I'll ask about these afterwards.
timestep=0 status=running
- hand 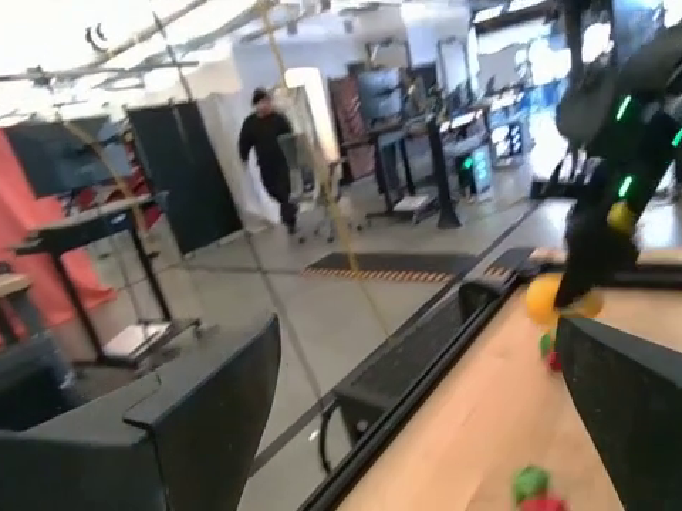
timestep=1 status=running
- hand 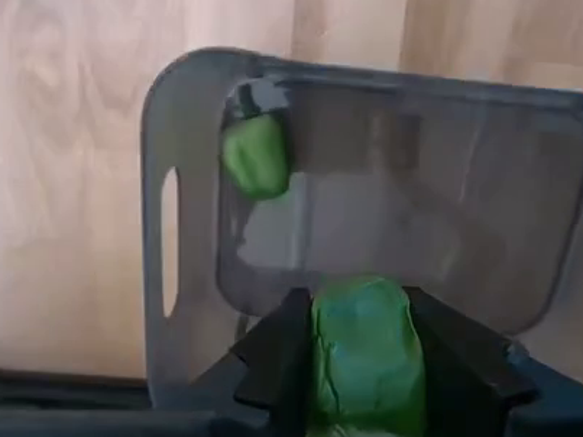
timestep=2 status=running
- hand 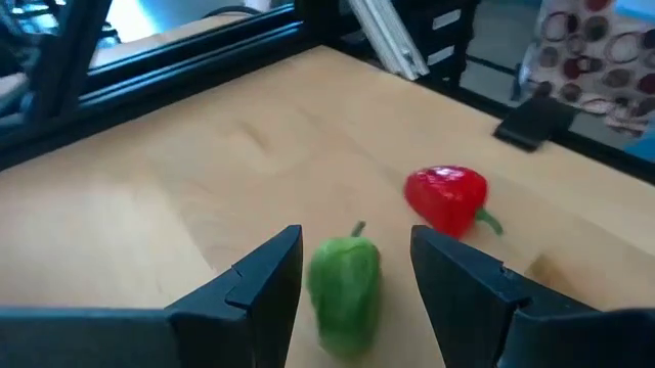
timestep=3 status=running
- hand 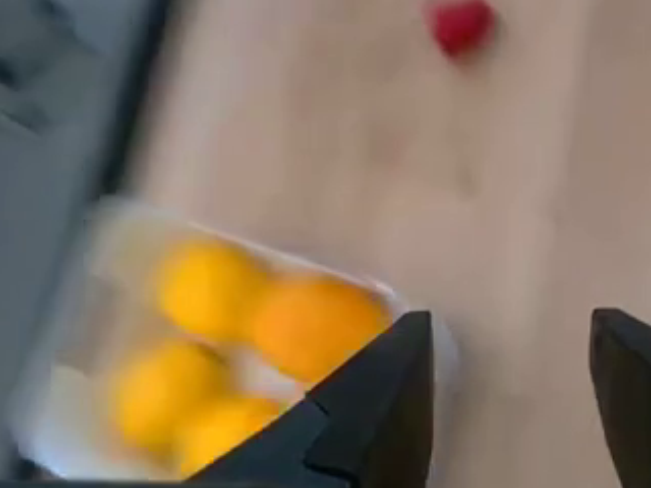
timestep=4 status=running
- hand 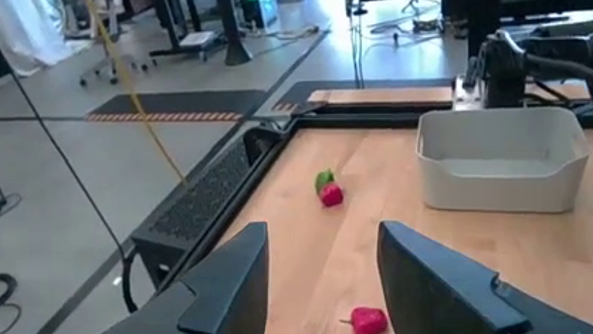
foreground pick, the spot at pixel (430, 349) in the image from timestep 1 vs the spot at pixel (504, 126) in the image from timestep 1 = The spot at pixel (430, 349) in the image from timestep 1.
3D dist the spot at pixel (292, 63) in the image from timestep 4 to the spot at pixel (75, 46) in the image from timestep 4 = 3.1 m.
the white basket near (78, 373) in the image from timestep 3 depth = 0.4 m.
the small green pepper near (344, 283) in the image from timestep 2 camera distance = 0.1 m.
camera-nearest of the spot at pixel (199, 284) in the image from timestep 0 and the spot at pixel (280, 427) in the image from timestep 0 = The spot at pixel (280, 427) in the image from timestep 0.
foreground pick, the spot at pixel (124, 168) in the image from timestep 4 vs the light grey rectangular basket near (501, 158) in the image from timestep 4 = The light grey rectangular basket near (501, 158) in the image from timestep 4.
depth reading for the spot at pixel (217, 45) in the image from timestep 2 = 0.3 m.
